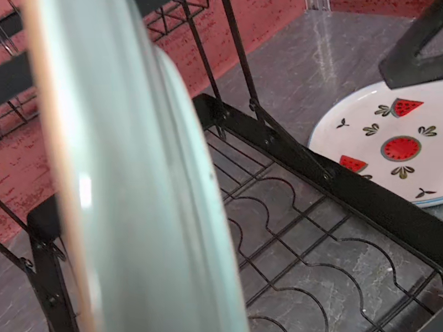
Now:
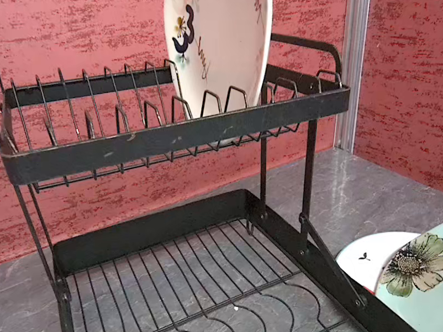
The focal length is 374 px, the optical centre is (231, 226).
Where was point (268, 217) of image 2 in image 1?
[230, 116]
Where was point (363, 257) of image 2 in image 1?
[342, 124]
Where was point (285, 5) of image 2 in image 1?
out of view
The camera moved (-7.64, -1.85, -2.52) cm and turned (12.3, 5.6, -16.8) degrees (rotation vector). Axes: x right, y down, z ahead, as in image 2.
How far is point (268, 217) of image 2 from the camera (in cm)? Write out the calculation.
Match in image 1: (230, 116)
Lens distortion: small, but non-square pixels can throw off triangulation
Estimated depth: about 52.1 cm
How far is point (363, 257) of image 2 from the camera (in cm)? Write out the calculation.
Match in image 1: (342, 124)
Lens distortion: small, but non-square pixels can throw off triangulation
Estimated depth: about 51.0 cm
